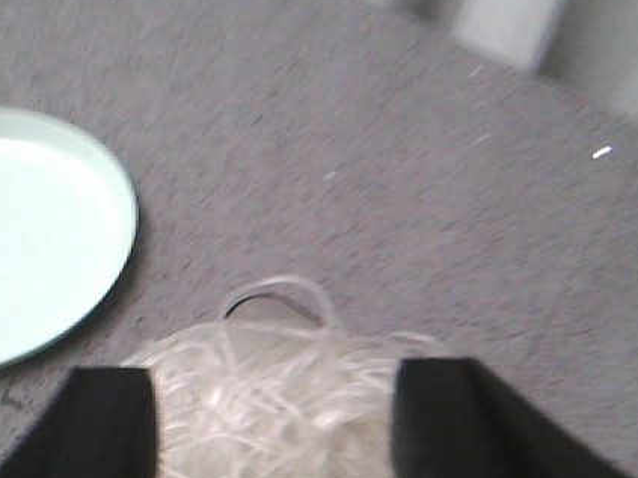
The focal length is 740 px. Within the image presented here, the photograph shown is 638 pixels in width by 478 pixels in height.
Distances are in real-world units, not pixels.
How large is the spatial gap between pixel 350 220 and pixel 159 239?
11.9 cm

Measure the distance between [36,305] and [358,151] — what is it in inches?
9.16

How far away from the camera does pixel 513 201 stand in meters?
0.499

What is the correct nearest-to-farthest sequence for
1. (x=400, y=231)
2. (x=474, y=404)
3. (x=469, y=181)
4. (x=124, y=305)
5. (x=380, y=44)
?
1. (x=474, y=404)
2. (x=124, y=305)
3. (x=400, y=231)
4. (x=469, y=181)
5. (x=380, y=44)

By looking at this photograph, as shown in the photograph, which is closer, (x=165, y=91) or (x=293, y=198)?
(x=293, y=198)

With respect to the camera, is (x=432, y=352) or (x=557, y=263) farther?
(x=557, y=263)

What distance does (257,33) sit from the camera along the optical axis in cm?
56.8

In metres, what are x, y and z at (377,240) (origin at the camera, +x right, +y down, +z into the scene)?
(0.036, 0.001, 0.459)

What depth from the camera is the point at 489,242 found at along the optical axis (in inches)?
18.65

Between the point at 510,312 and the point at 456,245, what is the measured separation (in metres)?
0.053

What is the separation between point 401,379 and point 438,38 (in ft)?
1.749

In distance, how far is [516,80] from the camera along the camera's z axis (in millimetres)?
583

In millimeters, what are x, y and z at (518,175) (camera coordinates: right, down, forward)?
(134, -43, 515)

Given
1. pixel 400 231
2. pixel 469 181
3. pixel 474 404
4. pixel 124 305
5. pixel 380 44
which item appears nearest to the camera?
pixel 474 404

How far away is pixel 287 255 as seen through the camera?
439mm

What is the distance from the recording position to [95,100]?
1.621ft

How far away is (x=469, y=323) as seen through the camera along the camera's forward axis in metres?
0.432

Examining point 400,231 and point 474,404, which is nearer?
point 474,404

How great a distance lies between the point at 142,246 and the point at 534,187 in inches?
10.36

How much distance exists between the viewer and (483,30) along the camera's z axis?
0.591 m

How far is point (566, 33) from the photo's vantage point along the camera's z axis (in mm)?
562

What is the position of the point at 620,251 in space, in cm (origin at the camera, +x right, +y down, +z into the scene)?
(18.8, 0.7, 48.7)

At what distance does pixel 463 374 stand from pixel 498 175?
421mm
